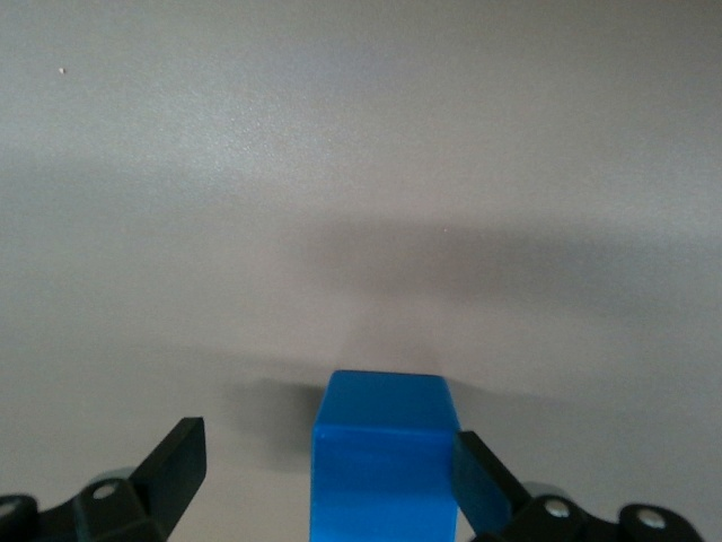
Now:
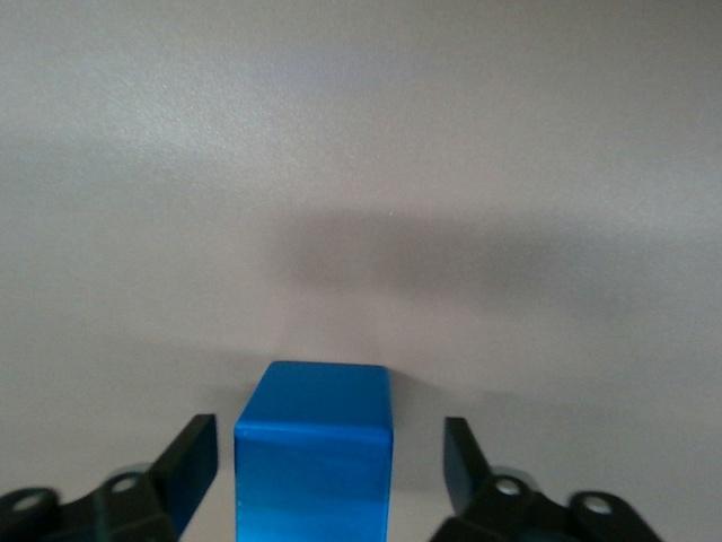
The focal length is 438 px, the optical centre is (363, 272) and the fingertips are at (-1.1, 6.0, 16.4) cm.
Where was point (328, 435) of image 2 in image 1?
[399, 440]
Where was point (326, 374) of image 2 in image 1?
[389, 383]
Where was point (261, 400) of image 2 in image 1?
[331, 406]
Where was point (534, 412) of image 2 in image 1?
[589, 421]
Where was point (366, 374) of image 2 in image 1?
[427, 383]
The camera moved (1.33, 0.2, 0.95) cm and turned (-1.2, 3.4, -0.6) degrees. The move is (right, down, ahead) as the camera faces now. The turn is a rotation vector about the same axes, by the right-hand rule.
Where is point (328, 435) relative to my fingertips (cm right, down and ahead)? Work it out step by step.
Match in image 1: (399, 440)
Lens distortion: small
Corrected for the turn = (399, 440) rotated by (1.2, -3.4, 0.6) degrees = (371, 429)
Parallax in x = 371 - 328 = 43 px
Pixels from centre = 371 - 363 = 8 px
Depth = (focal length * move right - pixels from centre * move ahead) / parallax = (438 * 1.33 - 8 * 0.95) / 43 = (582.54 - 7.6) / 43 = 574.94 / 43 = 13.4 cm
Right of the camera = (x - centre x) * depth / focal length = (328 - 363) * 13.4 / 438 = -1.1 cm
Down from the camera = (y - centre y) * depth / focal length = (435 - 272) * 13.4 / 438 = 5.0 cm
Offset = (right, down, depth) - fingertips = (-1.1, 5.0, 13.4) - (-1.1, 6.0, 16.4) = (0.0, -1.0, -3.0) cm
Between the fingers? maybe
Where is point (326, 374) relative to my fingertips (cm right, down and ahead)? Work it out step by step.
Match in image 1: (389, 383)
Lens distortion: small
Corrected for the turn = (389, 383) rotated by (1.2, -3.4, 0.6) degrees = (362, 373)
Parallax in x = 362 - 326 = 36 px
Pixels from centre = 362 - 363 = -1 px
Depth = (focal length * move right - pixels from centre * move ahead) / parallax = (438 * 1.33 - (-1) * 0.95) / 36 = (582.54 - (-0.95)) / 36 = 583.49 / 36 = 16.2 cm
Right of the camera = (x - centre x) * depth / focal length = (326 - 363) * 16.2 / 438 = -1.4 cm
Down from the camera = (y - centre y) * depth / focal length = (374 - 272) * 16.2 / 438 = 3.8 cm
Offset = (right, down, depth) - fingertips = (-1.4, 3.8, 16.2) - (-1.1, 6.0, 16.4) = (-0.3, -2.2, -0.2) cm
Between the fingers? no
